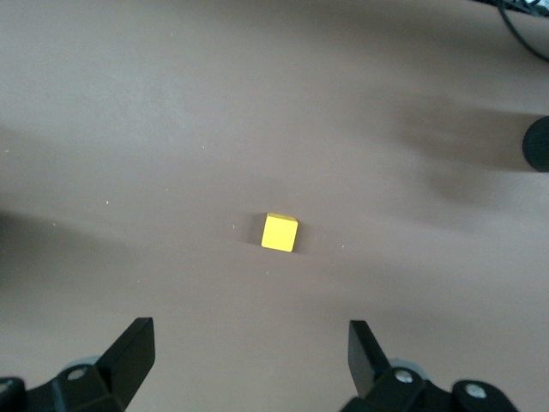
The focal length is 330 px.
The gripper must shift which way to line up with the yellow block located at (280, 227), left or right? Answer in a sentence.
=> Horizontally, the yellow block located at (280, 227) is offset from the gripper to the right.
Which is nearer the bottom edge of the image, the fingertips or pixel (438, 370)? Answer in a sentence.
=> Pixel (438, 370) is nearer the bottom of the image than the fingertips.
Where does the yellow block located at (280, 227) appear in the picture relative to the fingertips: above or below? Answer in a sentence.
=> The yellow block located at (280, 227) appears above the fingertips in the picture.
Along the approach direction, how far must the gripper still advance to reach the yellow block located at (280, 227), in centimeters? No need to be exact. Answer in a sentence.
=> For the fingertips to be even with the yellow block located at (280, 227), the arm must advance 36 centimeters.
